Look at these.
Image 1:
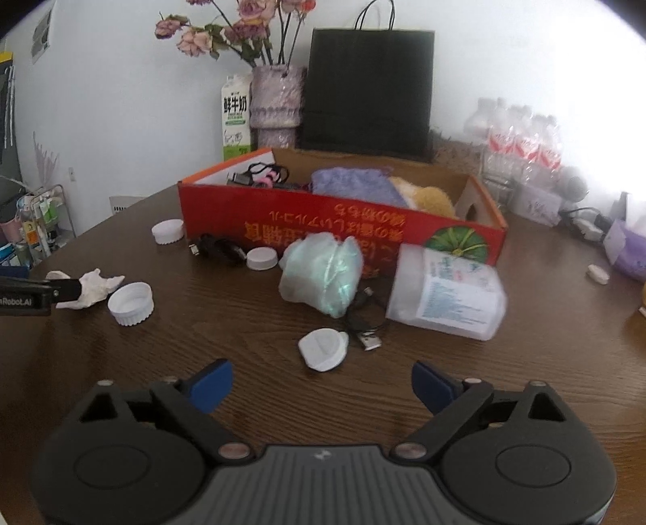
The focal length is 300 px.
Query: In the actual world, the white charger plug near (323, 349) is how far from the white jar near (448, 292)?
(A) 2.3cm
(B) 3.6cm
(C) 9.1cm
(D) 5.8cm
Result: C
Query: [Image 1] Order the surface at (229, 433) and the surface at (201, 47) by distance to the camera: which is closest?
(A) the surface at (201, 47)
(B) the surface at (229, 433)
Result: B
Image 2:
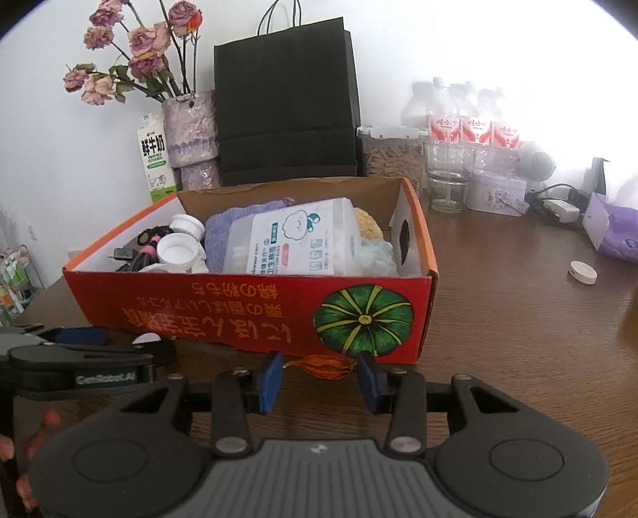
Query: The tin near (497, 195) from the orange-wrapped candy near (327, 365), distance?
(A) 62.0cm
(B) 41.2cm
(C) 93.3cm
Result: B
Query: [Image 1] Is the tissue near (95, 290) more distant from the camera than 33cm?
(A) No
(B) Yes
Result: A
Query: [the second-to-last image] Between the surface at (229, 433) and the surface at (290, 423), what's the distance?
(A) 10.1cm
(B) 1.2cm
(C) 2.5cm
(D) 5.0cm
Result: A
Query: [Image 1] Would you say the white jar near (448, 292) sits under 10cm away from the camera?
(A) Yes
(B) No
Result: B
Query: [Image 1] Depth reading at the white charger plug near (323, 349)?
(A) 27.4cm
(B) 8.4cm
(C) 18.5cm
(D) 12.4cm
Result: C
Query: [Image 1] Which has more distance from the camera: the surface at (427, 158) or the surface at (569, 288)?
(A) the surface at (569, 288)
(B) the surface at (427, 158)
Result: B
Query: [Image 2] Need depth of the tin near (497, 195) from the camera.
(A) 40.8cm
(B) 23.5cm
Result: A
